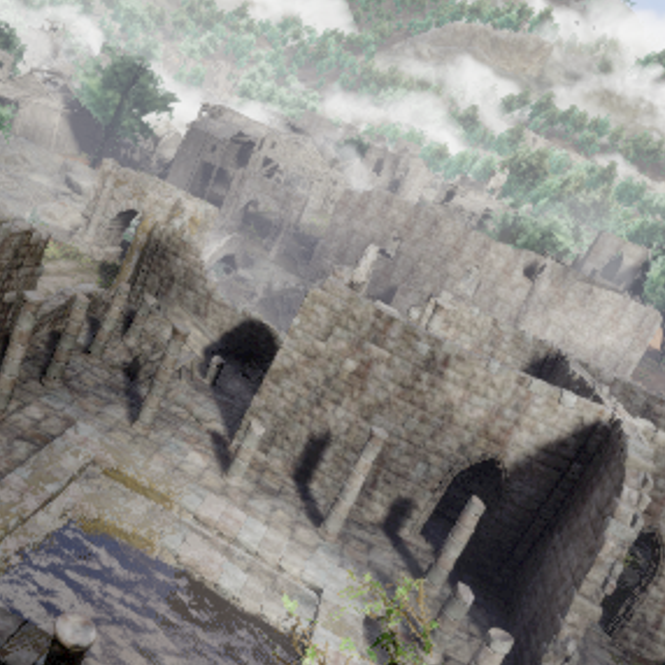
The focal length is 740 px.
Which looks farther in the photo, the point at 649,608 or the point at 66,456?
the point at 649,608

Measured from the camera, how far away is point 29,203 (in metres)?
66.4

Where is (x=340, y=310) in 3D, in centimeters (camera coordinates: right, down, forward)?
(11, -73, 2496)

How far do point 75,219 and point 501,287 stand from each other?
39.3 meters

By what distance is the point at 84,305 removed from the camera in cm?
2348

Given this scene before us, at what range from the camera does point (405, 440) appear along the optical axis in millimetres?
26044

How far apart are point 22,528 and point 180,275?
779 inches

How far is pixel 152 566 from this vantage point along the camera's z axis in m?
18.7

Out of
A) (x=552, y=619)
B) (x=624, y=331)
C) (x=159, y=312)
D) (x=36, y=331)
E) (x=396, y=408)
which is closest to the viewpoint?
(x=552, y=619)

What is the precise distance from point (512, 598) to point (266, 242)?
55244mm

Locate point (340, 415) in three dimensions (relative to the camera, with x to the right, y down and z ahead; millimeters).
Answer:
(116, 2859, 26112)

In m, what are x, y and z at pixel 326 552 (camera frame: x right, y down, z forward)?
(-0.32, 6.73, 23.08)

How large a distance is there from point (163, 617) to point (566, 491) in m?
14.1

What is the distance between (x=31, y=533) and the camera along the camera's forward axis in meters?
17.7

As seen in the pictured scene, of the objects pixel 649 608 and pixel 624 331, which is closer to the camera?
pixel 649 608

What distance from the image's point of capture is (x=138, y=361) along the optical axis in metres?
28.6

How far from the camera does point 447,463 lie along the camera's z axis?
2602 cm

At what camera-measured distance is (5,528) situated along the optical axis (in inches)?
645

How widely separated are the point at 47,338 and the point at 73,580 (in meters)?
13.2

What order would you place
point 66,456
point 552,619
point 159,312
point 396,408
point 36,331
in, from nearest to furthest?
point 66,456 < point 552,619 < point 396,408 < point 36,331 < point 159,312

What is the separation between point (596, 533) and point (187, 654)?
11.7 m

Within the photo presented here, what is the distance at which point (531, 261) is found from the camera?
8107 cm

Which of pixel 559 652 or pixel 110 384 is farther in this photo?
pixel 110 384
